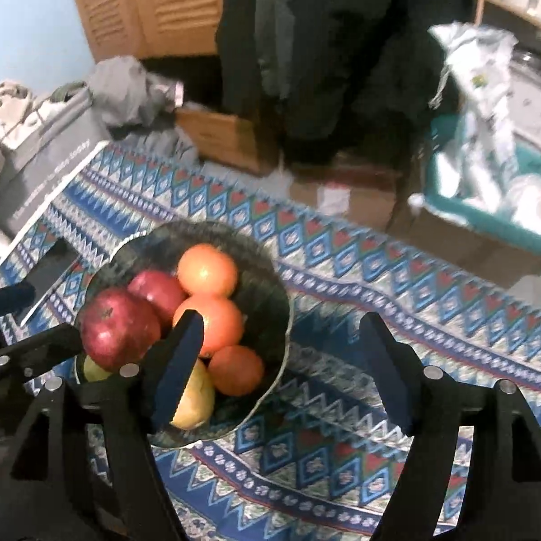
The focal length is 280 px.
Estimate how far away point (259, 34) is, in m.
0.420
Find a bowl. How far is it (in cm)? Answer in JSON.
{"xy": [260, 297], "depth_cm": 27.9}
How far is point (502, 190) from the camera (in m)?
0.393
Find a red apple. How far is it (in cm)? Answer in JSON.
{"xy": [119, 325], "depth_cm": 17.4}
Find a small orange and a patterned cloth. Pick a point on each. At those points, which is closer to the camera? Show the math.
Small orange: at (205, 270), depth: about 26.6 cm
Patterned cloth: at (313, 468), depth: about 18.4 cm
Depths: 18.4 < 26.6
Closer to the camera: patterned cloth
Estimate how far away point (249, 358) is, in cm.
21.9
